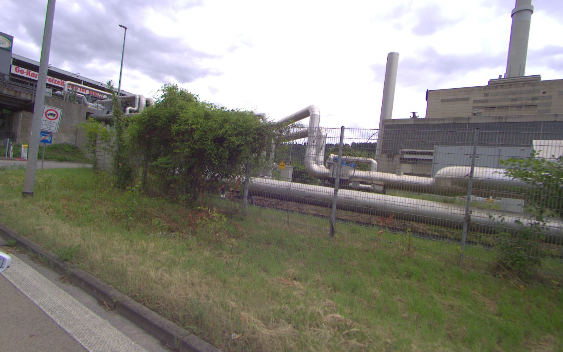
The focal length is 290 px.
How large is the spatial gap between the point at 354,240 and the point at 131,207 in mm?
5394

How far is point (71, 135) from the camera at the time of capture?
34983mm

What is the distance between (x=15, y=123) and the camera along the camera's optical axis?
31614 mm

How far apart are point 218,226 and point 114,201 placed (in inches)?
115

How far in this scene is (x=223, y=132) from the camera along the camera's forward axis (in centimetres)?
760

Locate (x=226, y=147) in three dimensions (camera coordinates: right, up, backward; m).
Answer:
(-1.50, 0.94, -7.76)

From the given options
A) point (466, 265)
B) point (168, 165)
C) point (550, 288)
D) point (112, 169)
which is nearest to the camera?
point (550, 288)

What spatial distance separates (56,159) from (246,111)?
104 ft

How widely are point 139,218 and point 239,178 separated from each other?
2.72m

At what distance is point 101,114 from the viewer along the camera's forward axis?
115 feet

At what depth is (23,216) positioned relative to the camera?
18.5 ft

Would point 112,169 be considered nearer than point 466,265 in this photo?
No

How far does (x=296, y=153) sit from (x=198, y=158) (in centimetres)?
321

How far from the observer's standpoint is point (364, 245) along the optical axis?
240 inches

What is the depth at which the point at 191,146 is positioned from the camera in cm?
760

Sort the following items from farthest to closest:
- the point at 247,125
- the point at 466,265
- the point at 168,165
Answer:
the point at 168,165 → the point at 247,125 → the point at 466,265

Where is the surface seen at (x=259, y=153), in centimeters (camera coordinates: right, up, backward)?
(-63, 77, -770)

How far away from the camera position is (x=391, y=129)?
230 inches

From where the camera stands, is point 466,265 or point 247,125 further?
point 247,125

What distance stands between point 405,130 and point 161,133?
7298 millimetres

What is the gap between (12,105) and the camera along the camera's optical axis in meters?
32.3

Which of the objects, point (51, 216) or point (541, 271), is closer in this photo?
point (541, 271)

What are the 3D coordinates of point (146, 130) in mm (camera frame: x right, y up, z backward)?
(-4486, 1698, -9536)
